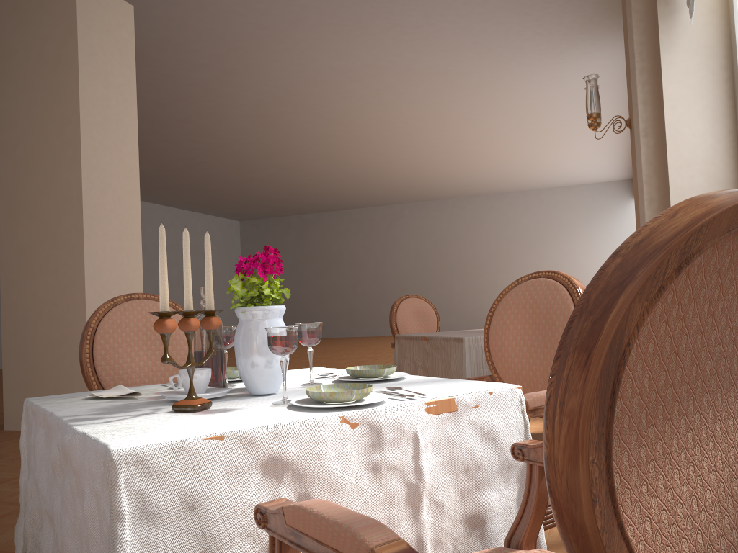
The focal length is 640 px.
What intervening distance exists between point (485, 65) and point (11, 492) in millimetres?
7385

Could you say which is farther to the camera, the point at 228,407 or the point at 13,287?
the point at 13,287

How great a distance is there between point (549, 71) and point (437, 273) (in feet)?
34.5

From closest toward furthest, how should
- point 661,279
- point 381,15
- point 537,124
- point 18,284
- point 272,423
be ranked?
point 661,279, point 272,423, point 18,284, point 381,15, point 537,124

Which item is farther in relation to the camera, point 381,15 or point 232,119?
point 232,119

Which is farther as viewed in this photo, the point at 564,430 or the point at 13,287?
the point at 13,287

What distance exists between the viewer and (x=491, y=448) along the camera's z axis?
118cm

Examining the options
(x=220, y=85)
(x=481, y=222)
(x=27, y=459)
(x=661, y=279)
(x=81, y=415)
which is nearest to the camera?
(x=661, y=279)

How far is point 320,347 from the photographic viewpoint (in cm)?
1506

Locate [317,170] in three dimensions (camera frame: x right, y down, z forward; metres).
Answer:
(-1.15, -2.55, 14.28)

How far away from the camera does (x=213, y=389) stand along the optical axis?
4.21 feet

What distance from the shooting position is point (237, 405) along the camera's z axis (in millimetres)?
1149

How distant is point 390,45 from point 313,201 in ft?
35.2

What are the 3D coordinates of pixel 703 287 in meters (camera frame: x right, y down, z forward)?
(0.29, 0.00, 0.56)

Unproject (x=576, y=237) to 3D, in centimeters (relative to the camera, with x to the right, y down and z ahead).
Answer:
(573, -128, 1762)

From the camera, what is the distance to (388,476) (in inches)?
41.2

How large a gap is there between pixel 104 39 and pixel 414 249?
14.5 m

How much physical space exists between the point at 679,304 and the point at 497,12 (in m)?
7.16

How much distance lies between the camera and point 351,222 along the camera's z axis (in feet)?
65.6

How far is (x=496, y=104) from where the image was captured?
33.4 feet

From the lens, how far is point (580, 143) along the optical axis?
13.0 metres

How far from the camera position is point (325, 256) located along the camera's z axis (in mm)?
20293

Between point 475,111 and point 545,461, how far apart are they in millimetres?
10515
